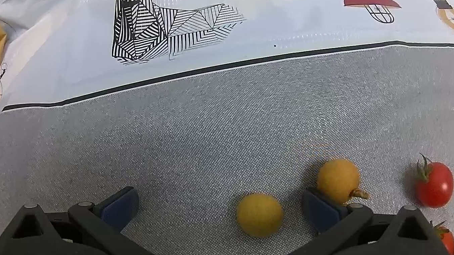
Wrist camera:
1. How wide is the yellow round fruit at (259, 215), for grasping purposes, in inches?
1.1in
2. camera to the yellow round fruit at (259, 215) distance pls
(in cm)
13.3cm
